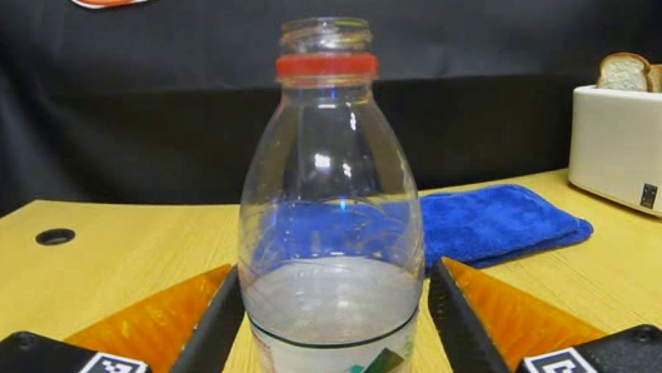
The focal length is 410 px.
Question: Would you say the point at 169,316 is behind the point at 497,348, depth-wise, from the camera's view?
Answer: yes

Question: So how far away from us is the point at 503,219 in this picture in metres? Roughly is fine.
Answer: about 0.38m

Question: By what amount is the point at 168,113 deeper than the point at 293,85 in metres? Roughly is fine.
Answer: about 0.39m

